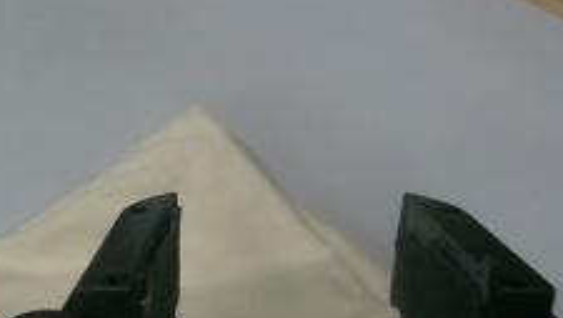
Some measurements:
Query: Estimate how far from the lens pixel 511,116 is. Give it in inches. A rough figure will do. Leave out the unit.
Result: 9
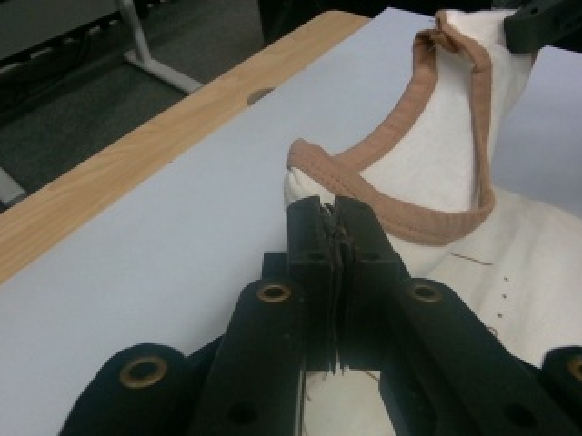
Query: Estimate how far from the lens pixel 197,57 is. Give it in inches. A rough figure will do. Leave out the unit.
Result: 71
